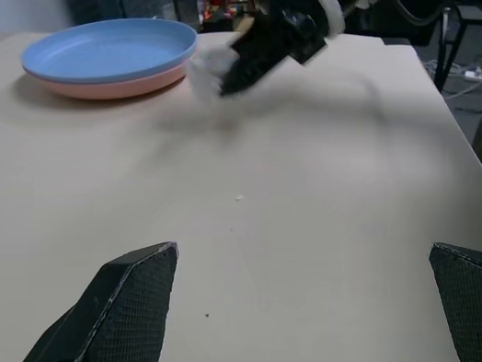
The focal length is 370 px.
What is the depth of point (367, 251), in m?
0.223
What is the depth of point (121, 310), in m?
0.068
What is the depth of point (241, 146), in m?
0.315
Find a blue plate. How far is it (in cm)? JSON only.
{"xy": [123, 50], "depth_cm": 47.6}
